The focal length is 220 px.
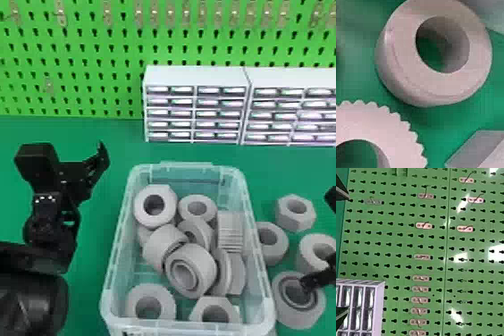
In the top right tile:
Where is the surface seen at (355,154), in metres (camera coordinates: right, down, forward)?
(-0.059, 0.065, 0.202)

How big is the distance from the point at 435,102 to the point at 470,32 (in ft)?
0.222

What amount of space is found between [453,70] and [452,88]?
24mm

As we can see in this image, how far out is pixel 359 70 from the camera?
0.213 m

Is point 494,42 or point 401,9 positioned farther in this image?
point 494,42

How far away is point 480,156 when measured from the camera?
20.1 cm

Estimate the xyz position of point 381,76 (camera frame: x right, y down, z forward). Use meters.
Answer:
(-0.037, -0.007, 0.209)

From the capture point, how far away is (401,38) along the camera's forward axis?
180 millimetres

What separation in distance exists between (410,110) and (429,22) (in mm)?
86

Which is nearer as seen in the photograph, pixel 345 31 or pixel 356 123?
pixel 356 123

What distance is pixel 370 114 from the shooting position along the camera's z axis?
0.162 meters

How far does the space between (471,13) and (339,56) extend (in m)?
0.127

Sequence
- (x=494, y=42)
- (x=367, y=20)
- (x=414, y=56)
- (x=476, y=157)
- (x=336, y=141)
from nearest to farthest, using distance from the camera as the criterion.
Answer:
(x=336, y=141) < (x=414, y=56) < (x=476, y=157) < (x=367, y=20) < (x=494, y=42)

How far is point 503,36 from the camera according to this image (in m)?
0.283

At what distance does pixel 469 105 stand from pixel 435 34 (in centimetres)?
8.2

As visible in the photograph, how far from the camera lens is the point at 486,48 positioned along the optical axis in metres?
0.209

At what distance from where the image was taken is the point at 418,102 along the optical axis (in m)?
0.204

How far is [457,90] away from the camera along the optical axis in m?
0.193

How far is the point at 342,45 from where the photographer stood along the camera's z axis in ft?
0.691

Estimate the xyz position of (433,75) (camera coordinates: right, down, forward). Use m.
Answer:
(0.009, -0.007, 0.186)

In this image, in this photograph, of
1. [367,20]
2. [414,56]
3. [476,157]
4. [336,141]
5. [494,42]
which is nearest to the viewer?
[336,141]

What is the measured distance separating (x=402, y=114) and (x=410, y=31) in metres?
0.083
